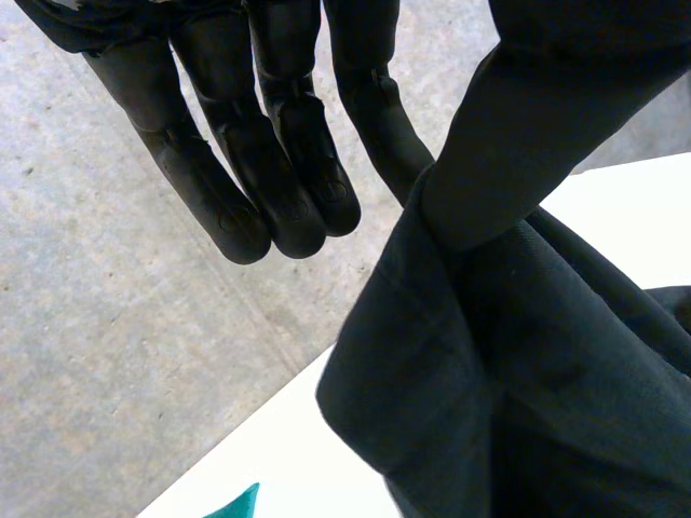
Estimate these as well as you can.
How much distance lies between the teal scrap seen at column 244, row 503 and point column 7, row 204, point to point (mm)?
roughly 505 millimeters
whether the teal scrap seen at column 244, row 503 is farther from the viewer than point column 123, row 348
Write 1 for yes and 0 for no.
0
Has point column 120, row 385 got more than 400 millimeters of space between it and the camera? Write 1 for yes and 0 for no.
1
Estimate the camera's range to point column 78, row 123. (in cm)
roughly 60.2 centimeters
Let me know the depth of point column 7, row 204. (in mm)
roughly 568 millimeters
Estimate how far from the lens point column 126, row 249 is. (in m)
roughly 0.638 meters
